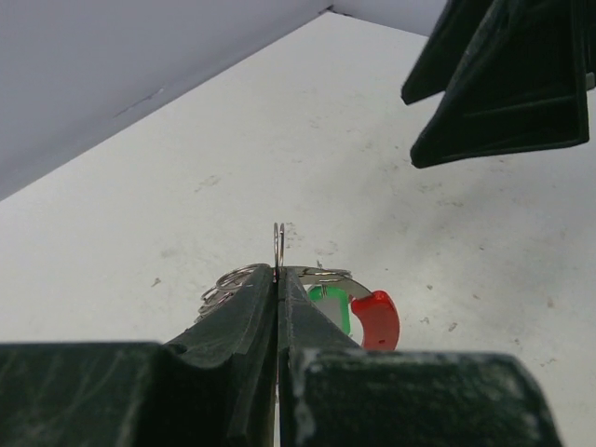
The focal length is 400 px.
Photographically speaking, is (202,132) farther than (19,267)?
Yes

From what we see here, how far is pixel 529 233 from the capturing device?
0.43 meters

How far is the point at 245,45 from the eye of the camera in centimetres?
78.2

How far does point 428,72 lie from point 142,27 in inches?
20.12

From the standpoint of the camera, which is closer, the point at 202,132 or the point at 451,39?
the point at 451,39

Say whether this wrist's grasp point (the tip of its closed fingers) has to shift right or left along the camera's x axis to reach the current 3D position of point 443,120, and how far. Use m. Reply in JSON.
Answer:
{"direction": "right", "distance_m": 0.083}

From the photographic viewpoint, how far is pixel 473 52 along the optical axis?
0.623 feet

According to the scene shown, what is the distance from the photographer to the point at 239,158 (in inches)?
21.88

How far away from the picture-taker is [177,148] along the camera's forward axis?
1.909 feet

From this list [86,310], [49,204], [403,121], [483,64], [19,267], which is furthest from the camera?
[403,121]

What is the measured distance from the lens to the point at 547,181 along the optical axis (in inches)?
19.03

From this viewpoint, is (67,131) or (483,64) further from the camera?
(67,131)

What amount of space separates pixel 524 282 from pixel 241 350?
0.40 m

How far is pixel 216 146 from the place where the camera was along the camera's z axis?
0.58 meters

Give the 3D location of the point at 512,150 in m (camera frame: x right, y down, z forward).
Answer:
(0.109, -0.037, 0.205)

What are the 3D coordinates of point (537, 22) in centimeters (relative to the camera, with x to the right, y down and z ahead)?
(10.2, -8.5, 17.2)

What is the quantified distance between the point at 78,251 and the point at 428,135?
1.368 ft

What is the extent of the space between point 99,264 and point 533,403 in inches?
19.04

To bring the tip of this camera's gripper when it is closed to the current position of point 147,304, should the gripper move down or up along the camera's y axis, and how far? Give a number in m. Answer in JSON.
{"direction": "down", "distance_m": 0.064}

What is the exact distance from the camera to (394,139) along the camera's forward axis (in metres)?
0.56

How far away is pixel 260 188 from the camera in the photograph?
0.51 m

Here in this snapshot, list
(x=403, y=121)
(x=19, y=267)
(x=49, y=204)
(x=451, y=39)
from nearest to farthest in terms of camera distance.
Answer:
(x=451, y=39) → (x=19, y=267) → (x=49, y=204) → (x=403, y=121)

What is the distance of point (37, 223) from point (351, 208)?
39.3 cm

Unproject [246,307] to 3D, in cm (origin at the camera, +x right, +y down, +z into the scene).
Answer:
(-1.3, 2.1, 9.9)

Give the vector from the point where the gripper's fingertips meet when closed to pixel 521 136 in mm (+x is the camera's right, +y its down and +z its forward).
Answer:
(120, -63, 55)

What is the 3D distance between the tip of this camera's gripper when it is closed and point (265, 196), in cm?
35.7

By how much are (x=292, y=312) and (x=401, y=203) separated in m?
0.40
